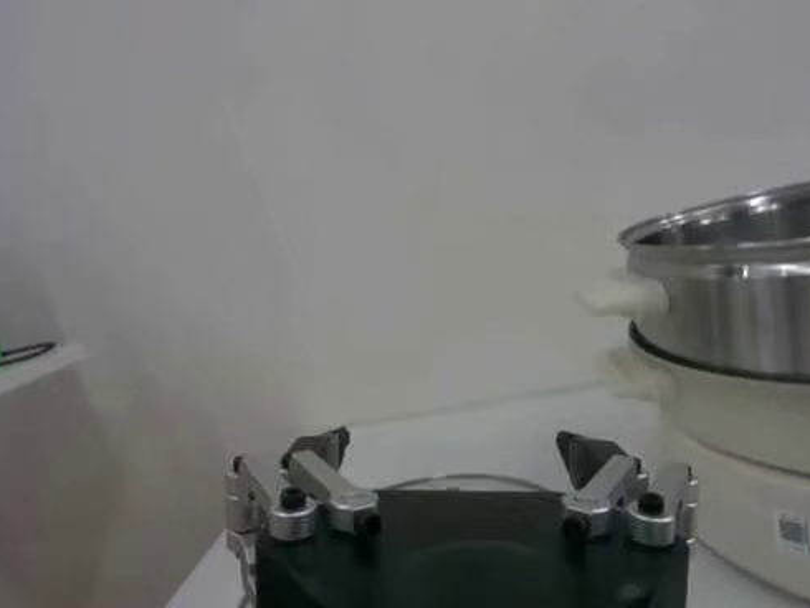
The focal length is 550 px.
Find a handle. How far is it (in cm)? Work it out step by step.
Position in the image: (633, 298)
Opposite edges: (577, 293), (665, 293)
Span in the image = 665 - 577 = 88 px
True span ≈ 6.0 cm
Depth = focal length · true span / span in the image = 550 · 6.0 / 88 = 37.5 cm
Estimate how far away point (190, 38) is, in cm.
66.7
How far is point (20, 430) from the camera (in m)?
0.840
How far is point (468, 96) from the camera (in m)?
0.640
